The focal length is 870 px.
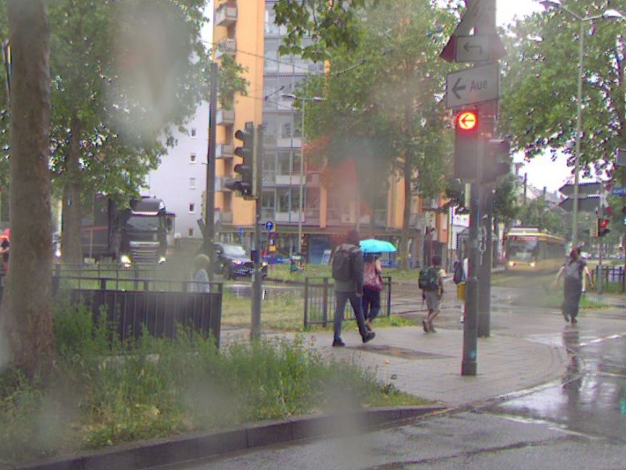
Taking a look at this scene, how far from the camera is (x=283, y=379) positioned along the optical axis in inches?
328

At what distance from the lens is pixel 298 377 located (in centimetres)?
855

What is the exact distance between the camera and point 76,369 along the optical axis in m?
6.82

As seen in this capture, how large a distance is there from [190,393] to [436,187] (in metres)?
4.93

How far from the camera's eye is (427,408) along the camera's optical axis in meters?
8.45

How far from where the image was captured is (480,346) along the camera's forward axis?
13.6m

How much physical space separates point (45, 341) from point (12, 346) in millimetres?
291

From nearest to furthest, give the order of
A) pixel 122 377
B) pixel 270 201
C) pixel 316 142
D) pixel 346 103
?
1. pixel 122 377
2. pixel 346 103
3. pixel 316 142
4. pixel 270 201

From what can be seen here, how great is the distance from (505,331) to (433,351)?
4.16 metres

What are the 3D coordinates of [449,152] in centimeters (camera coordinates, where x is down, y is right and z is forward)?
(-97, 162, 1134)

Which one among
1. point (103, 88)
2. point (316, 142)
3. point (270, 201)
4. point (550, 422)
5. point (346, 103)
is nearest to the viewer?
point (550, 422)

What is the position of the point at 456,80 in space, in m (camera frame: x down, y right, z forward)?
(-1.82, 1.71, 11.32)

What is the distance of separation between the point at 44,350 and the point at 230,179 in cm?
778

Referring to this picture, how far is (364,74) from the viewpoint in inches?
1979

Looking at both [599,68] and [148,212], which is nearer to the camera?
[599,68]

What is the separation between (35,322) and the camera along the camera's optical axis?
6665mm

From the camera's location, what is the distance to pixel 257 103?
222 ft

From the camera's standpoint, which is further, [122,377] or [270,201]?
[270,201]

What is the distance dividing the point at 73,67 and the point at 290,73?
143 feet

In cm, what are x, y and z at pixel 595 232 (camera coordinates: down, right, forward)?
(-10, 1136, 3909)

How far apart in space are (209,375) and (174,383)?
22.4 inches

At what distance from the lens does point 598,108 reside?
44.3 m

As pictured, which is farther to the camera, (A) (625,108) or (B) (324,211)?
(B) (324,211)
